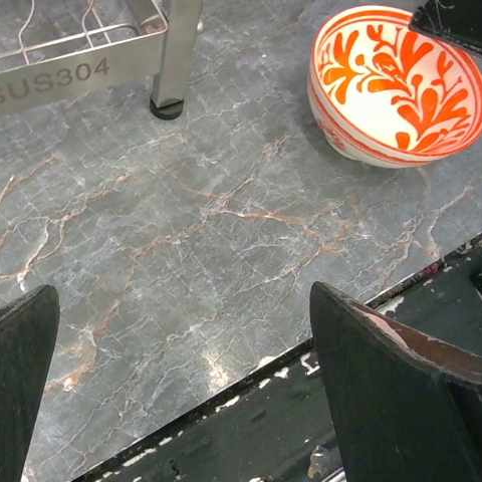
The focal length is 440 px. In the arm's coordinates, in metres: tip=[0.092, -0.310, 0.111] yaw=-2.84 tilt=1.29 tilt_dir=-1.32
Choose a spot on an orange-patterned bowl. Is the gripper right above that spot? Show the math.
Orange-patterned bowl: at (399, 95)
Spot straight below the gripper: (154, 346)
Offset right in the picture ≈ 0.167 m
Offset up in the picture ≈ 0.174 m
Picture right, in the arm's axes = (cos(yaw), sin(yaw)) = (cos(-2.84), sin(-2.84)) = (-0.955, -0.297)
Picture up, in the arm's axes = (-sin(yaw), cos(yaw)) = (0.297, -0.955)
Move = offset right × picture right + offset up × picture up = 0.167 × (-0.955, -0.297) + 0.174 × (0.297, -0.955) = (-0.108, -0.216) m
New position = tip + move = (0.092, -0.310) + (-0.108, -0.216) = (-0.016, -0.526) m
Distance to move = √((-0.108)² + (-0.216)²) = 0.241 m
Lined up (within 0.02 m)? 0.241 ≥ 0.02, so no
